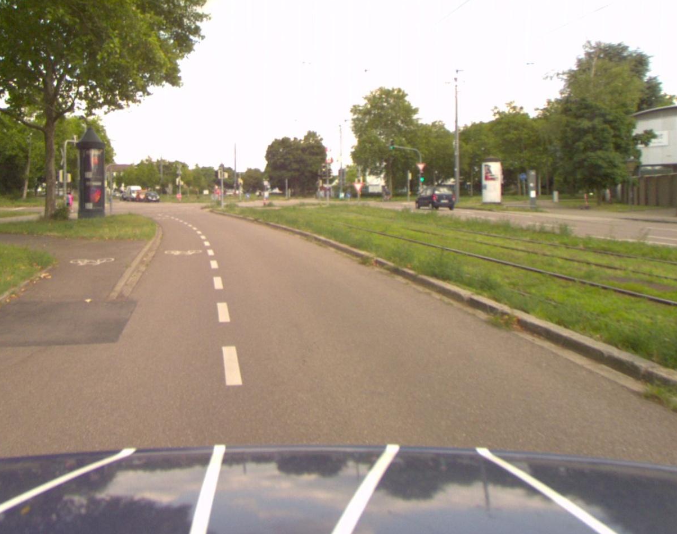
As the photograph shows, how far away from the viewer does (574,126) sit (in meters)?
39.8

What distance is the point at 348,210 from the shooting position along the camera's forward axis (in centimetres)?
3407

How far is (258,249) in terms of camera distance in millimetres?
13344

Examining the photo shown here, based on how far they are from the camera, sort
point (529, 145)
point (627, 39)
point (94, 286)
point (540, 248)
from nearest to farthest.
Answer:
point (94, 286), point (540, 248), point (627, 39), point (529, 145)

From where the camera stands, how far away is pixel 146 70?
1373 cm

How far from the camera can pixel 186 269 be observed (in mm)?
10208

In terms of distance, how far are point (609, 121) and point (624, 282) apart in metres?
34.6

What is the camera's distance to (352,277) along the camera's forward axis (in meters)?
9.47

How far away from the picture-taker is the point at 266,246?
14.1m

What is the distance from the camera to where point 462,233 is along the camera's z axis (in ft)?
61.7

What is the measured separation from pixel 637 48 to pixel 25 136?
7057 cm

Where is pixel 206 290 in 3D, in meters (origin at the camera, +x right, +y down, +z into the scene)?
(-2.23, 0.40, 8.28)

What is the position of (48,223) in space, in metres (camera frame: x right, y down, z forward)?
(-12.04, -1.64, 19.15)

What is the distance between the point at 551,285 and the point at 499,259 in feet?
10.4

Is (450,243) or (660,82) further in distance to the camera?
(660,82)

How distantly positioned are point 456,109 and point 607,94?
10.2 metres

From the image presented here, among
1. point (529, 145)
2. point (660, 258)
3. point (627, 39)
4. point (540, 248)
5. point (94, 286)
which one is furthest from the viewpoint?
point (529, 145)

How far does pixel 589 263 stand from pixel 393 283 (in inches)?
214

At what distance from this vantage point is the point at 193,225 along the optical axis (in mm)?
22219

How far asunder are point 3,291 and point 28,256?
10.3 ft

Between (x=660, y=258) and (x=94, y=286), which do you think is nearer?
(x=94, y=286)

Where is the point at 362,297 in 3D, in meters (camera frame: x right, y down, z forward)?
(0.24, 0.42, 7.91)
